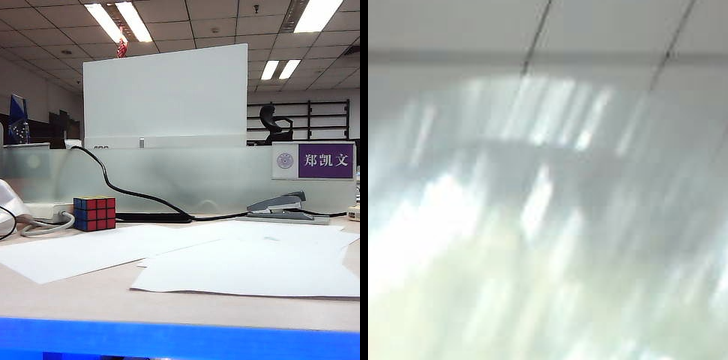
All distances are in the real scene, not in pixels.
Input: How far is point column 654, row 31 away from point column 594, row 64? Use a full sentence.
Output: Going straight from point column 654, row 31 to point column 594, row 64 covers 0.2 m.
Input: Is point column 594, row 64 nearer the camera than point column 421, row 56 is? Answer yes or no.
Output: no
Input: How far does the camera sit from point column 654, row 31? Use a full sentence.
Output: Point column 654, row 31 has a depth from the camera of 2.4 m.
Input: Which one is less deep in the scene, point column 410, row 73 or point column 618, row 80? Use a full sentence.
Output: The nearer to the camera, of point column 410, row 73 and point column 618, row 80, is point column 410, row 73.
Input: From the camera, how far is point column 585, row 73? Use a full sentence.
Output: The camera sees point column 585, row 73 at a depth of 2.3 m.
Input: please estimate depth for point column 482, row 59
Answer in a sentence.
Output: The distance between the camera and point column 482, row 59 comes out to 2.0 m.
